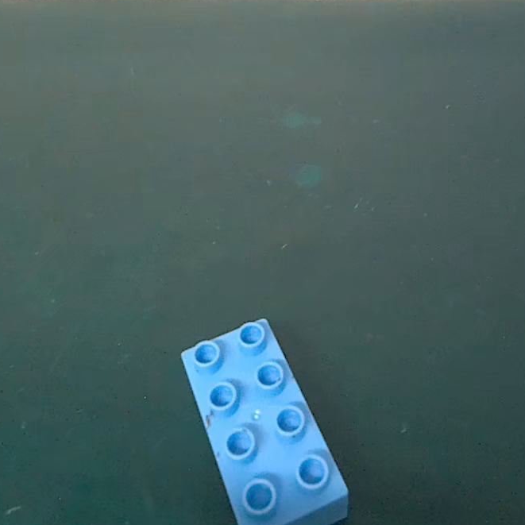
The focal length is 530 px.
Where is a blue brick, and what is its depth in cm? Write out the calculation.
Position in the image: (283, 484)
Edge pixels: (215, 457), (311, 413)
Apparent size = √((311 - 215)² + (457 - 413)²) = 106 px
Actual size ≈ 3.1 cm
Distance = focal length × actual size / apparent size = 530 × 3.1 / 106 = 15.5 cm
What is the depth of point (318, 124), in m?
0.294
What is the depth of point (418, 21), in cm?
35.2
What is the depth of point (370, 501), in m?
0.171
